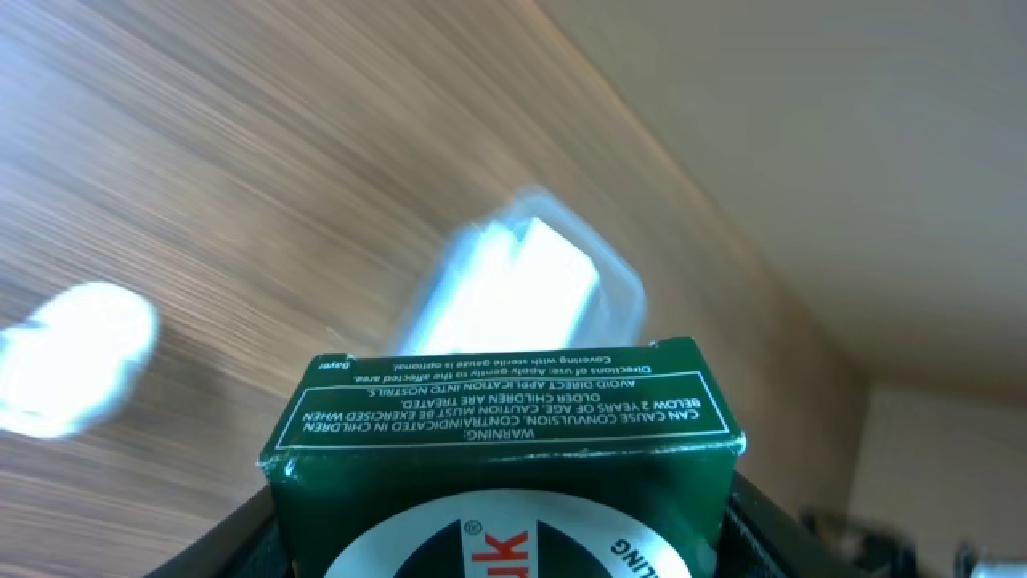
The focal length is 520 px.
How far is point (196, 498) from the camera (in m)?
0.297
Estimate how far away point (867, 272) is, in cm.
60.1
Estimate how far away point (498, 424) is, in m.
0.072
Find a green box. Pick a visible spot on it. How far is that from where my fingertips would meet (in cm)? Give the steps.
Where the fingertips would meet: at (509, 474), depth ≈ 9.5 cm
Green box: at (533, 464), depth ≈ 6.7 cm
Forward = object depth − fingertip depth = 6.7 − 9.5 = -2.8 cm
Right of the fingertips ≈ 0.3 cm
Down from the fingertips ≈ -1.1 cm
Straight-line distance = √(forward² + right² + down²) = √((-2.8)² + 0.3² + (-1.1)²) = 3.0 cm
